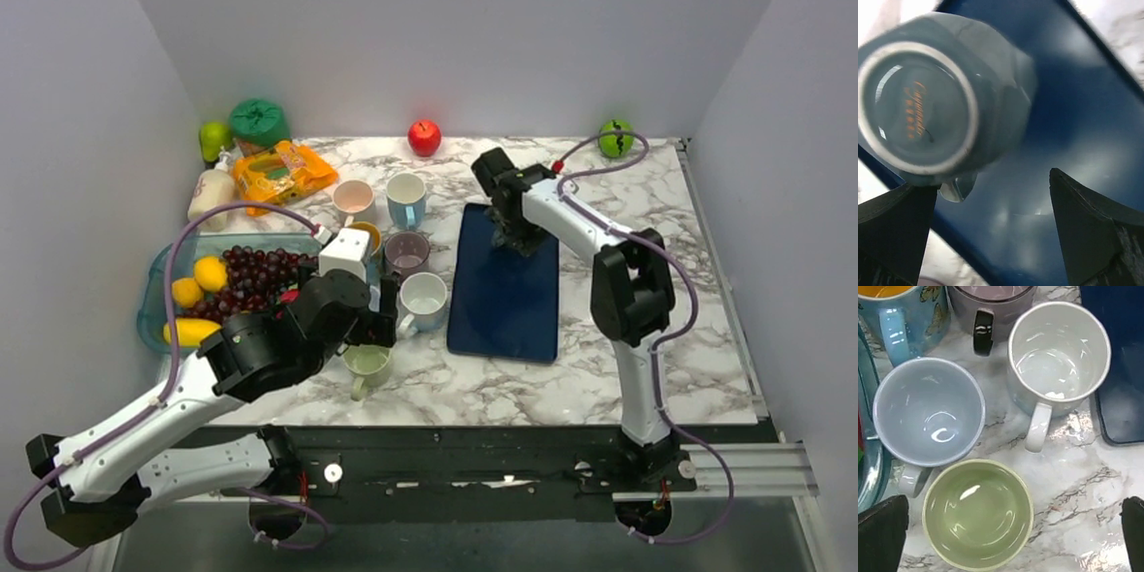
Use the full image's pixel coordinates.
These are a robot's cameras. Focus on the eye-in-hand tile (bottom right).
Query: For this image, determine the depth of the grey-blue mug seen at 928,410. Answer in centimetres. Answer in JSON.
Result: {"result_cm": 35.1}
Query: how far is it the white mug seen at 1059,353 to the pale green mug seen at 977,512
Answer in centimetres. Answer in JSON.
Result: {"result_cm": 18.7}
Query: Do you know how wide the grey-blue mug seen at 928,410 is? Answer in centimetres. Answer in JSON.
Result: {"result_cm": 8.5}
